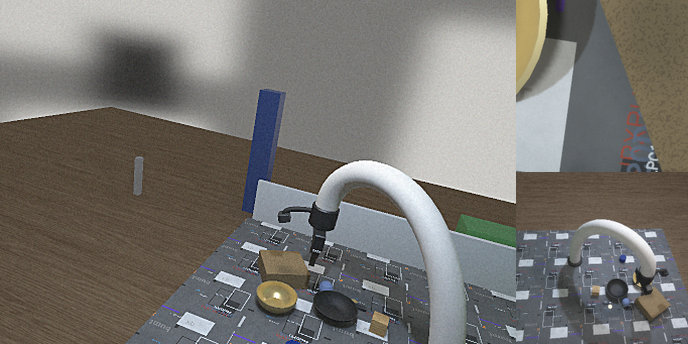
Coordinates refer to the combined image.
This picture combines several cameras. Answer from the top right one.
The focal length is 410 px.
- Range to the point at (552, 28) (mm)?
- 214 millimetres
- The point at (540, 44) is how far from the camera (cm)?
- 17.6 centimetres
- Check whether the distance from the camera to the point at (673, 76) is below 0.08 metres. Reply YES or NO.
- NO
